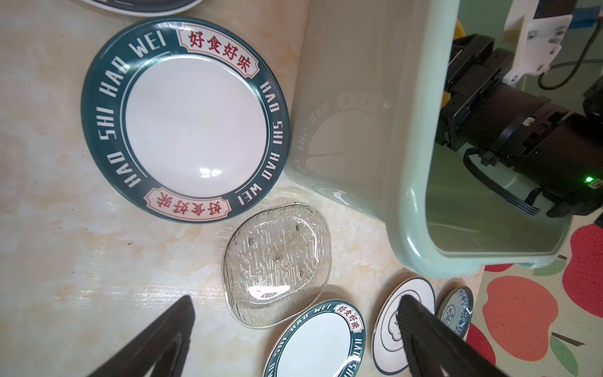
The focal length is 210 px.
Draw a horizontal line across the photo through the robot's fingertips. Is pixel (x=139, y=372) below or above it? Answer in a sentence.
In the photo, pixel (x=139, y=372) is below the robot's fingertips.
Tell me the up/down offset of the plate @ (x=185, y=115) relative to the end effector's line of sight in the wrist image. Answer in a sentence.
Moving 5.1 centimetres up aligns it.
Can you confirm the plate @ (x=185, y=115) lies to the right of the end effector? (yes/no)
No.
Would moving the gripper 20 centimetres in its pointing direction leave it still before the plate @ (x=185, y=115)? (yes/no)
No.
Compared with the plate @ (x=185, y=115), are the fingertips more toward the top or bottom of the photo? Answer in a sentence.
The fingertips are closer to the bottom edge than the plate @ (x=185, y=115).
